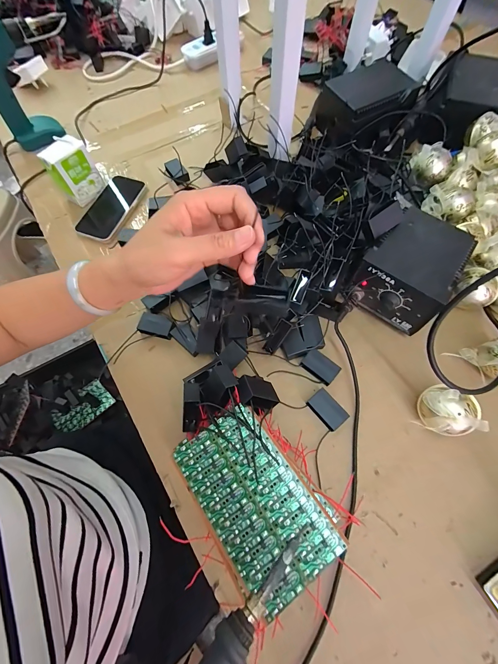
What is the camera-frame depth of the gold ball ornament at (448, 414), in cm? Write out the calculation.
Opposite edges: (416, 402), (489, 429)
Actual size across the line of sight ≈ 9.2 cm
Size in the image = √((489 − 416)² + (429 − 402)²) = 78 px
Focal length ≈ 280 px
Depth = focal length × actual size / size in the image = 280 × 9.2 / 78 = 33.0 cm
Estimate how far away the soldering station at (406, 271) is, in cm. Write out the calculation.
Opposite edges: (442, 220), (384, 321)
Actual size across the line of sight ≈ 16.5 cm
Size in the image = √((442 − 384)² + (321 − 220)²) = 116 px
Depth = focal length × actual size / size in the image = 280 × 16.5 / 116 = 39.8 cm
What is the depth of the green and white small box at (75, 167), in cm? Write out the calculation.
Opposite edges: (54, 138), (96, 198)
Actual size across the line of sight ≈ 12.5 cm
Size in the image = √((96 − 54)² + (198 − 138)²) = 73 px
Depth = focal length × actual size / size in the image = 280 × 12.5 / 73 = 47.9 cm
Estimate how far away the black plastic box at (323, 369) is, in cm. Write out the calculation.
Opposite edges: (306, 354), (335, 378)
Actual size across the line of sight ≈ 5.2 cm
Size in the image = √((335 − 306)² + (378 − 354)²) = 38 px
Depth = focal length × actual size / size in the image = 280 × 5.2 / 38 = 38.3 cm
